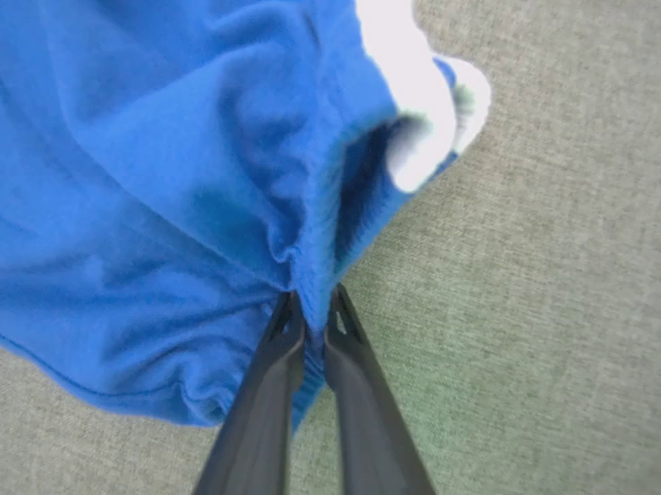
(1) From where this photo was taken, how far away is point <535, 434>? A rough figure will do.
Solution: approximately 110 millimetres
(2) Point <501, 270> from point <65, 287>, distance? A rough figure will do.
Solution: approximately 137 millimetres
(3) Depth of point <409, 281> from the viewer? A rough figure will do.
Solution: approximately 108 millimetres
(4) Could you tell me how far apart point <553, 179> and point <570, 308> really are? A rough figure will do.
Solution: approximately 42 millimetres
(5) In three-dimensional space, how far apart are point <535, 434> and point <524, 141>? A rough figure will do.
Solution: approximately 95 millimetres
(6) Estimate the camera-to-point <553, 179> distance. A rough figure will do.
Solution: approximately 112 millimetres
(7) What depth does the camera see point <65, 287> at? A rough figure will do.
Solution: approximately 101 millimetres
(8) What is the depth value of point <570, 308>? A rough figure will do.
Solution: approximately 110 millimetres
